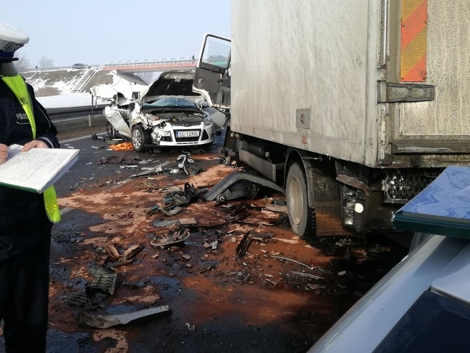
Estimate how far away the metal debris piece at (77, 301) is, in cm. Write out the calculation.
Edges: (66, 298), (88, 302)
Physical size ≈ 20.2 cm
Size in the image = √((88 − 66)² + (302 − 298)²) = 22 px
Focal length ≈ 390 px
Distance = focal length × physical size ÷ size in the image = 390 × 20.2 ÷ 22 = 358.1 cm
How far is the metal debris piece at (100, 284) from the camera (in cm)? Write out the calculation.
Edges: (86, 285), (116, 285)
Physical size ≈ 28.4 cm
Size in the image = 116 − 86 = 30 px
Distance = focal length × physical size ÷ size in the image = 390 × 28.4 ÷ 30 = 369.2 cm
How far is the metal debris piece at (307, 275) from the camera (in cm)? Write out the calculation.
Edges: (290, 271), (324, 279)
Physical size ≈ 33.2 cm
Size in the image = √((324 − 290)² + (279 − 271)²) = 35 px
Distance = focal length × physical size ÷ size in the image = 390 × 33.2 ÷ 35 = 369.9 cm
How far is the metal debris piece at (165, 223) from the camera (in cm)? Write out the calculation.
Edges: (152, 224), (178, 222)
Physical size ≈ 36.9 cm
Size in the image = √((178 − 152)² + (224 − 222)²) = 26 px
Distance = focal length × physical size ÷ size in the image = 390 × 36.9 ÷ 26 = 553.5 cm
